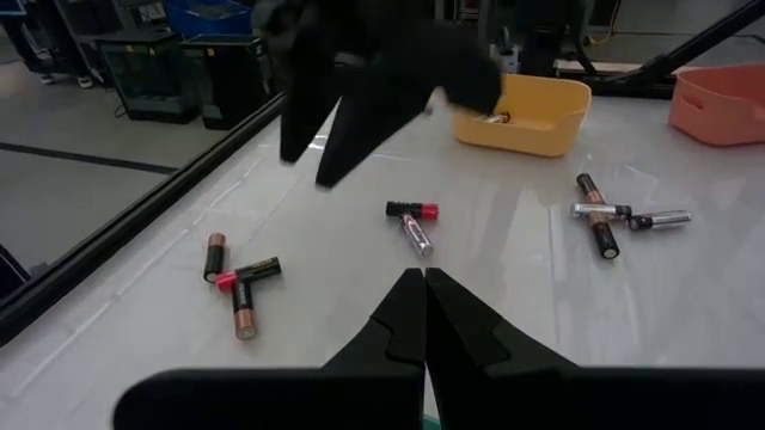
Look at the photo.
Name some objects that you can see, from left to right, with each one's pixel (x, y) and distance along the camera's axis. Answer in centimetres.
blue plastic bin: [181, 18], 304.2 cm
black and copper battery: [214, 264], 30.9 cm
black and copper battery: [245, 326], 26.1 cm
black and copper battery: [270, 266], 30.8 cm
silver battery: [422, 244], 32.2 cm
silver battery: [579, 210], 35.0 cm
black and copper battery: [599, 223], 33.2 cm
black and copper battery: [675, 219], 34.0 cm
orange plastic basket: [721, 105], 42.3 cm

